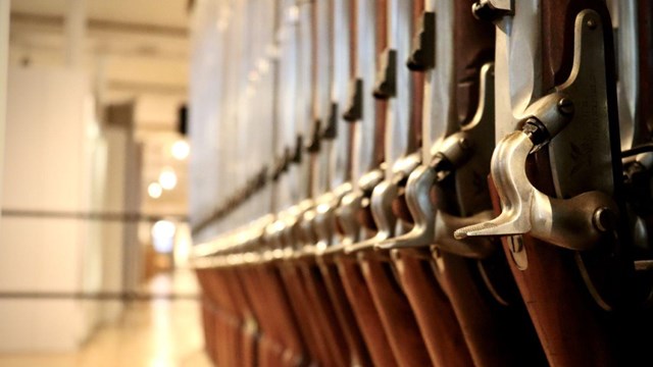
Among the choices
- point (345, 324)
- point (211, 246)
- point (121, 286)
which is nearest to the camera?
point (345, 324)

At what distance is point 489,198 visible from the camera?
688 millimetres

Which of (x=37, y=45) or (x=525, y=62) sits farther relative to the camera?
(x=37, y=45)

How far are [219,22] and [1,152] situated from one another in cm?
241

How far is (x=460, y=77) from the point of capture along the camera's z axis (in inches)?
28.3

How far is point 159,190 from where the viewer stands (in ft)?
42.5

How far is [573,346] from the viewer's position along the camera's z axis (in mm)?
558

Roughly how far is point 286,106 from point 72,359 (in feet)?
8.03

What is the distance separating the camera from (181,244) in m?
19.2

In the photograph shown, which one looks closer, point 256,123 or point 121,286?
point 256,123

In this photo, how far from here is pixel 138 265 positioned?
6.98 m

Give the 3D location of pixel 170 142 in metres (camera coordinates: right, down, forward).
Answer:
(-1.62, -0.43, 9.46)

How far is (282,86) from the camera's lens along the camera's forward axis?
64.9 inches

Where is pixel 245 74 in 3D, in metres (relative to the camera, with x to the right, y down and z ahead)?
(-0.20, -0.27, 2.29)

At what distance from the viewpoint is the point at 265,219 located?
5.74ft

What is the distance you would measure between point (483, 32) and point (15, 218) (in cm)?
347

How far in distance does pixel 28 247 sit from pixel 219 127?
4.82 feet

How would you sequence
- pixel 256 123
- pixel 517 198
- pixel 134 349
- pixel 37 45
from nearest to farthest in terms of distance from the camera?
pixel 517 198 < pixel 256 123 < pixel 134 349 < pixel 37 45

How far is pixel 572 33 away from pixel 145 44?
17.1ft

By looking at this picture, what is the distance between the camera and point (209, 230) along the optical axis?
10.5 feet

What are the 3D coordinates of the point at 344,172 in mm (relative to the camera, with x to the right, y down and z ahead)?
(21, -13, 1076)

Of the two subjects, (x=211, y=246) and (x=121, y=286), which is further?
(x=121, y=286)

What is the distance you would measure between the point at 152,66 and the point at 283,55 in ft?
15.6
